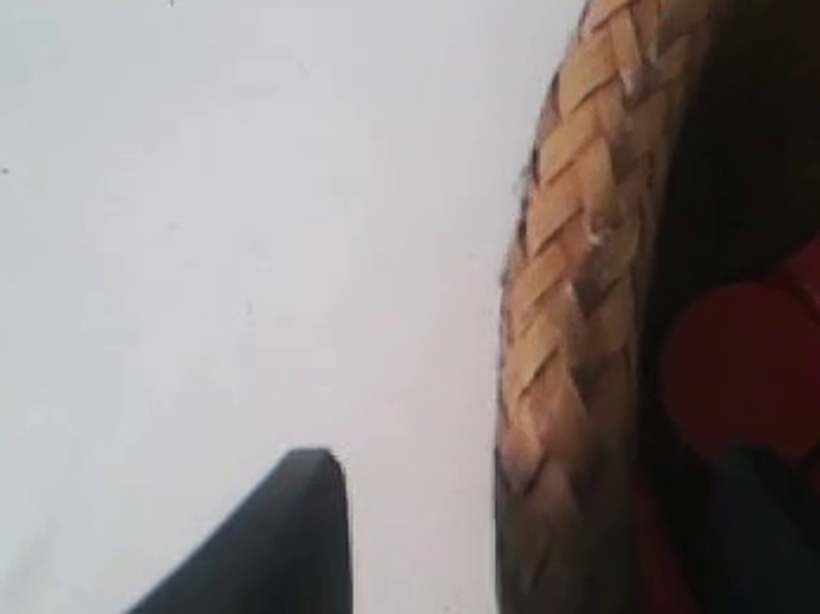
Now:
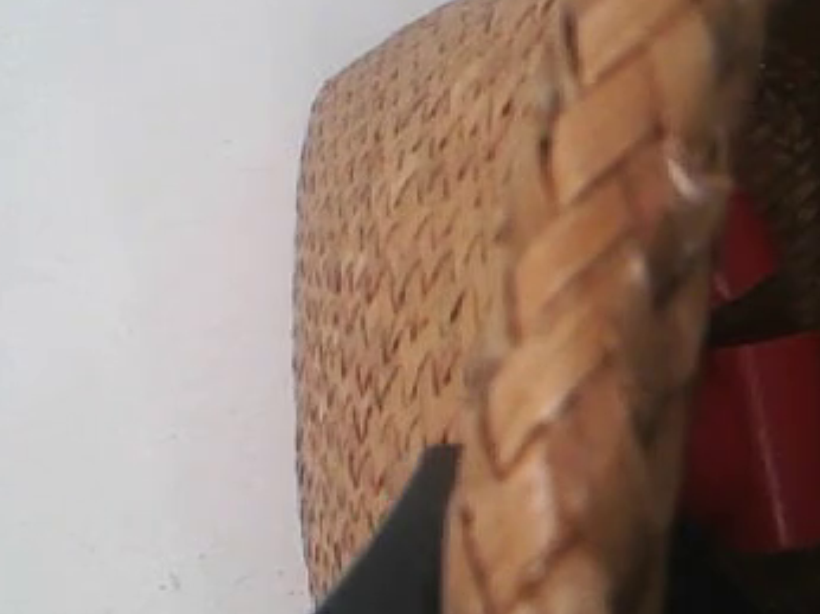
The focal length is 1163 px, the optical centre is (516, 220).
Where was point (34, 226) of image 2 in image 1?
[320, 322]
